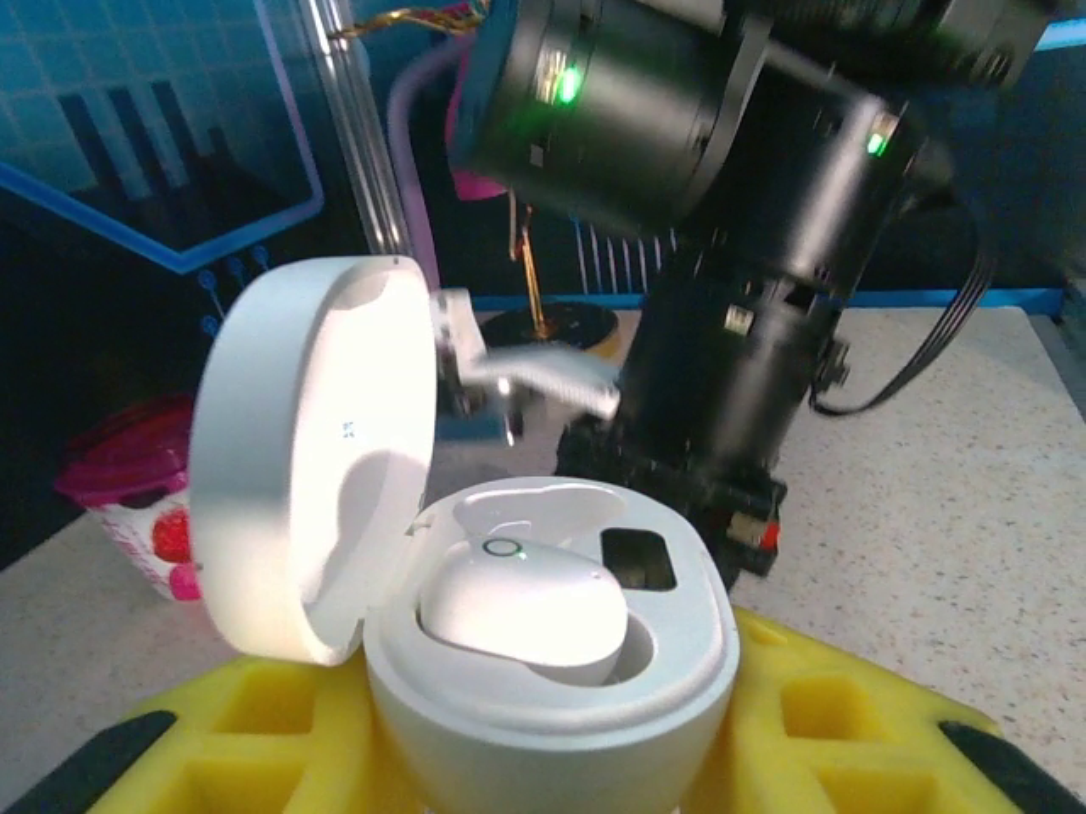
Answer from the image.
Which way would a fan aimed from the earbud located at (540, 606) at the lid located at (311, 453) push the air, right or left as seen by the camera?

left

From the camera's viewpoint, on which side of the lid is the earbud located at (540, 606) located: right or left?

right

